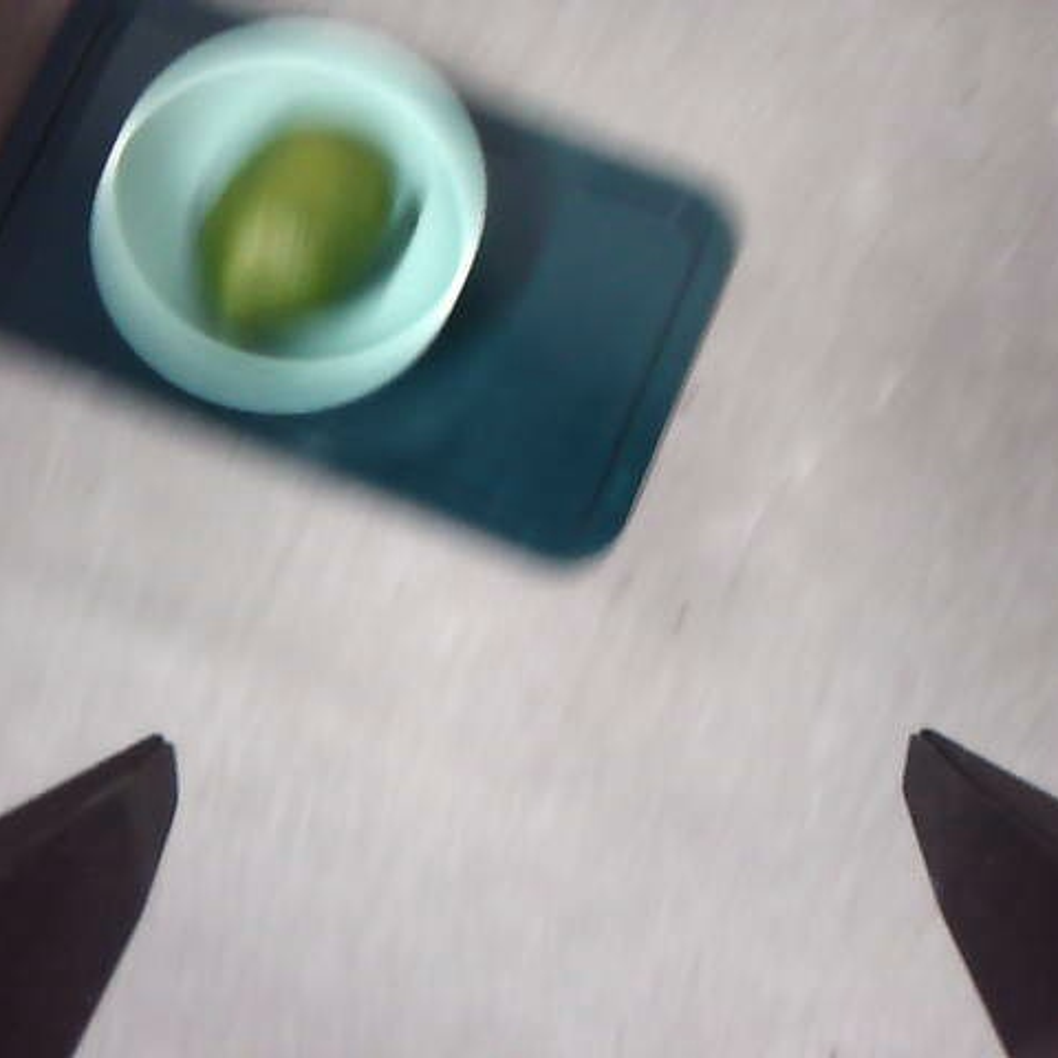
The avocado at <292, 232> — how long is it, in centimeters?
8.1 centimeters.
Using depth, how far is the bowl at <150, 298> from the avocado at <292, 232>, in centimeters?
5.1 centimeters.
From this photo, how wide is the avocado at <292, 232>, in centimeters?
5.6 centimeters.
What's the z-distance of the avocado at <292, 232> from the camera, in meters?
0.330 meters.
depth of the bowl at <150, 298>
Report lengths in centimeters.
32.8 centimeters.
